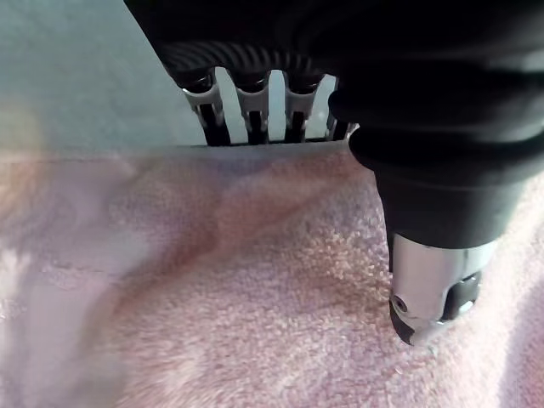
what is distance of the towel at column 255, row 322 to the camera Roughly 101 millimetres.
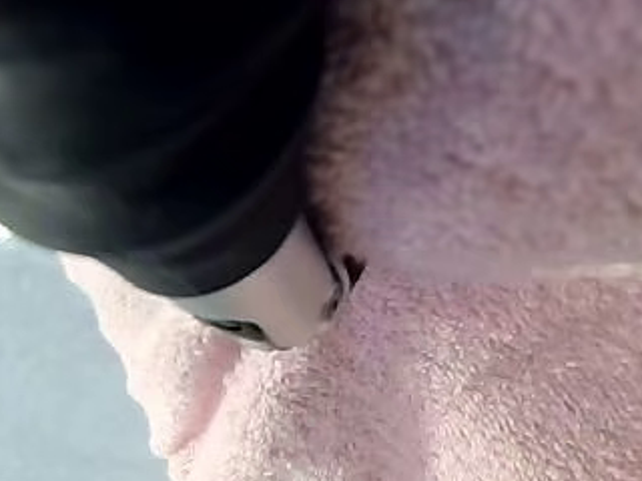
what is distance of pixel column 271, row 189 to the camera Roughly 97 millimetres.
